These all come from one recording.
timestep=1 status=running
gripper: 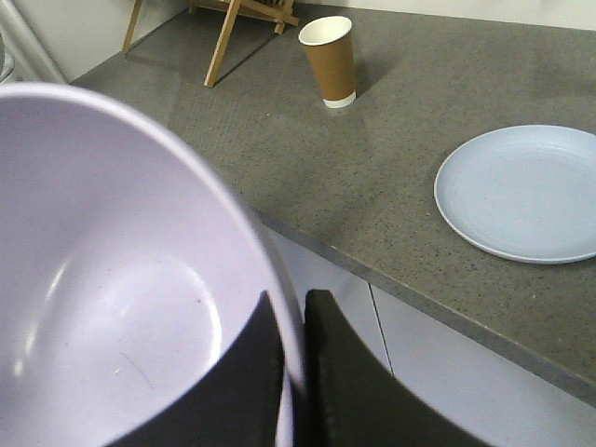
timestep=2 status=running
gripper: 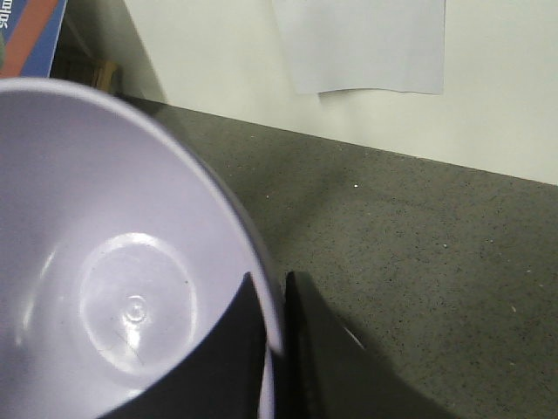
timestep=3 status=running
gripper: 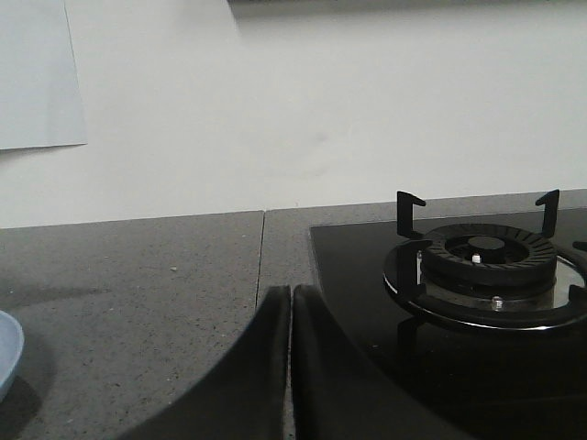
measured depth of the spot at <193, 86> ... 610 mm.
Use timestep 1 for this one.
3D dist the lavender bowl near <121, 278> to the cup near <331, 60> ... 646 mm.
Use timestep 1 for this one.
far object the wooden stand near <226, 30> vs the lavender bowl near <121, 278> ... The wooden stand.
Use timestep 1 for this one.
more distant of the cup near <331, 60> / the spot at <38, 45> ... The spot at <38, 45>.
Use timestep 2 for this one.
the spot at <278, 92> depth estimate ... 724 mm.
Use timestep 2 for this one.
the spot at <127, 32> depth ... 866 mm.
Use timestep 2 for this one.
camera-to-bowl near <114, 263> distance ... 158 mm.
